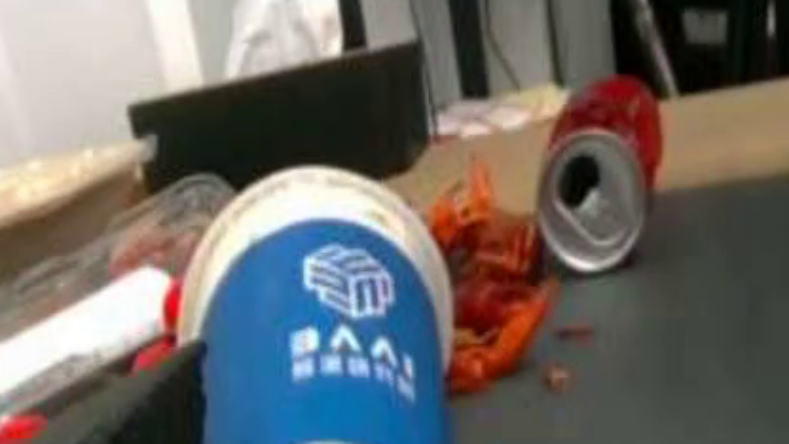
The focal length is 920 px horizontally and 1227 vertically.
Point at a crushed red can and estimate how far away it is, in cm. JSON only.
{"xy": [600, 164], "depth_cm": 47.4}
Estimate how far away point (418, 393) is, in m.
0.261
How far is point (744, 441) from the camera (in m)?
0.312
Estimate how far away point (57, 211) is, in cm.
55.6
